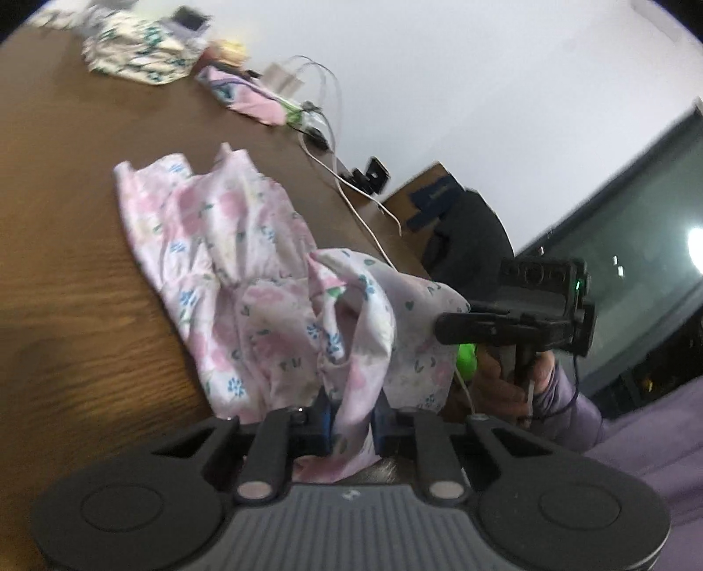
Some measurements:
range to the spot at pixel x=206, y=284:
17.0 centimeters
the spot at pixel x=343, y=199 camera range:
51.2 centimeters
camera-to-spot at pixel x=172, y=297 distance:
15.5 centimeters
